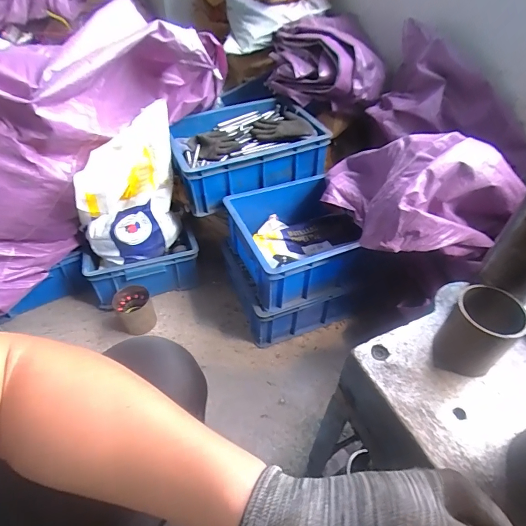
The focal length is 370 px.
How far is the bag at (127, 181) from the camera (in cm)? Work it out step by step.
Edges: (143, 109), (159, 256)
True size ≈ 35.8 cm
Apparent size = √((159 − 143)² + (256 − 109)²) = 148 px
Distance from the camera = focal length × true size ÷ apparent size = 370 × 35.8 ÷ 148 = 89.5 cm
